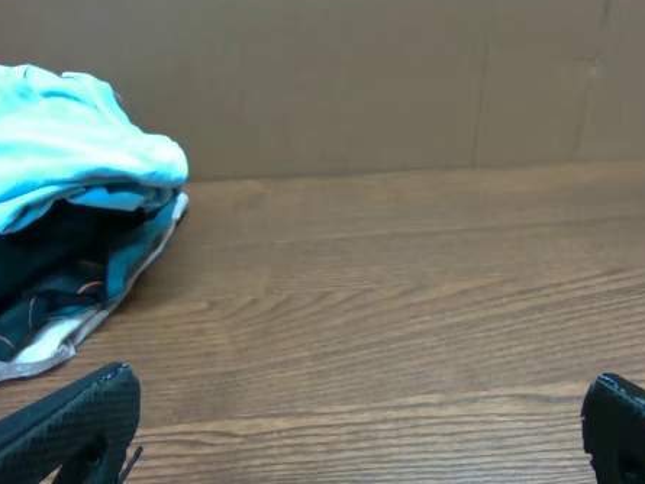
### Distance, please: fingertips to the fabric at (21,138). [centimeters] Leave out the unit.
33.2

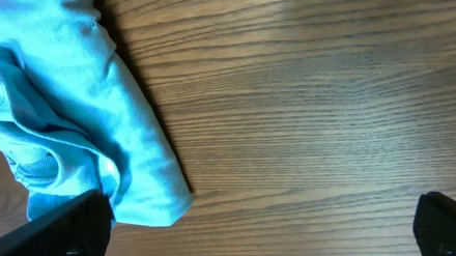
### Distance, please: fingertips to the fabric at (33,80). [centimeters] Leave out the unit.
22.2

